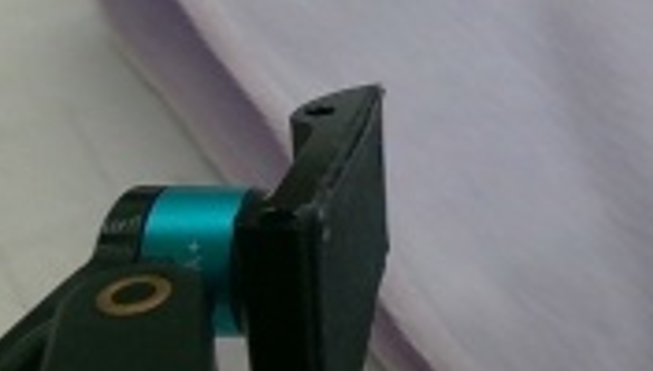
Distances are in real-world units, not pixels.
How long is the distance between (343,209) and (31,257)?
81mm

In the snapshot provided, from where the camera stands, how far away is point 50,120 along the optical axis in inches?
6.36

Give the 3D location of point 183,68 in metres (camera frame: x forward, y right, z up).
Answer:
(0.163, -0.027, 0.023)

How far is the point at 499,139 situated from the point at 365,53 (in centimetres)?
3.4

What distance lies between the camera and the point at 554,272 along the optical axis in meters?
0.146

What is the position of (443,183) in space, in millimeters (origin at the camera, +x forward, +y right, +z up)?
(153, 23, 0)

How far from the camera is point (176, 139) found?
0.161 meters

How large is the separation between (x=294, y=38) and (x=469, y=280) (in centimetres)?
6.2

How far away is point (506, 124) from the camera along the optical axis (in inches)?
6.52

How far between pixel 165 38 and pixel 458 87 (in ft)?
0.196

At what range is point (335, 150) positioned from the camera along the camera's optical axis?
83 mm

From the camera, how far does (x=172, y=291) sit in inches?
2.74

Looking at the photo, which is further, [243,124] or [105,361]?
[243,124]

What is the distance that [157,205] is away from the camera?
0.265ft

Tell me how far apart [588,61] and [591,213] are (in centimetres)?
4.1

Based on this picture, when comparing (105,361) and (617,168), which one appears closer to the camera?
(105,361)

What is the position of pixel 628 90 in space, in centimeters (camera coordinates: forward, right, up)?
(17.0, 6.7, 2.1)

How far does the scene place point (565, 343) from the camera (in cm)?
13.8

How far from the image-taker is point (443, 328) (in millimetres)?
131

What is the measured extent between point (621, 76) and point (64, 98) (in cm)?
11.6
